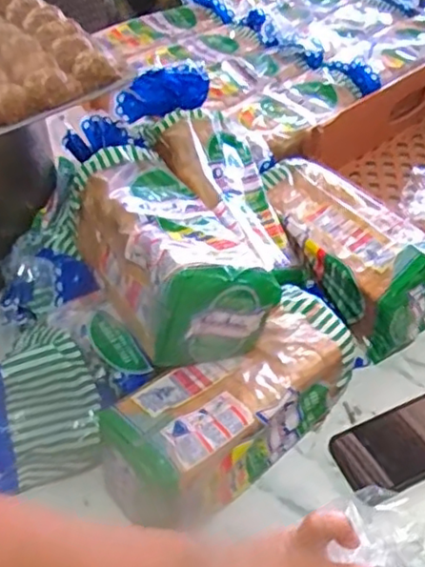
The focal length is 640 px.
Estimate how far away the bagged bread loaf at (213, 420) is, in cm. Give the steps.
Opposite edges: (111, 496), (351, 332)
True size ≈ 29.6 cm
Apparent size = √((351 − 111)² + (496 − 332)²) = 291 px
Distance = focal length × true size ÷ apparent size = 640 × 29.6 ÷ 291 = 65.1 cm
